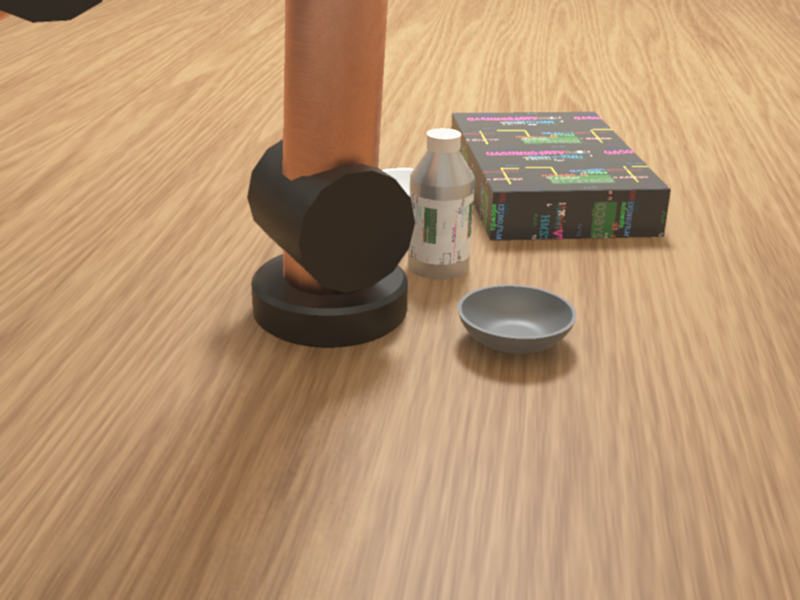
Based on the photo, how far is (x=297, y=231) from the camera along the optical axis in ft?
2.451

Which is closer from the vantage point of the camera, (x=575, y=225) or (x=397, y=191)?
(x=397, y=191)

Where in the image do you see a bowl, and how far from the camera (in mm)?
(516,318), 835 mm

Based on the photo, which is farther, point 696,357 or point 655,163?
point 655,163

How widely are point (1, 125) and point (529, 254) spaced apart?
2.472 feet

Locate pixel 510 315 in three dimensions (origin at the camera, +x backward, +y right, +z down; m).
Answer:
(-0.837, 0.092, 0.013)

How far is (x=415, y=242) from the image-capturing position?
0.910 meters

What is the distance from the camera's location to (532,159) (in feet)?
3.493

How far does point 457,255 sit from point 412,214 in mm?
134

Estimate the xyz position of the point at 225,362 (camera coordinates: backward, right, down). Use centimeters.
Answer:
(-77.3, -13.4, 4.8)

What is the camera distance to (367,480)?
2.107 feet

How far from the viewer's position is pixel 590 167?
3.428ft

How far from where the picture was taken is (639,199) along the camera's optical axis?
99.3 cm

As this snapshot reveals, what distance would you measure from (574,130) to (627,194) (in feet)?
0.648

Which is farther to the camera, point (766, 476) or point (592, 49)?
point (592, 49)

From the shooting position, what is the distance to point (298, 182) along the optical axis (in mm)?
763

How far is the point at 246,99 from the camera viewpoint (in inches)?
56.96

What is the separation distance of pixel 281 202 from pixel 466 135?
0.416m
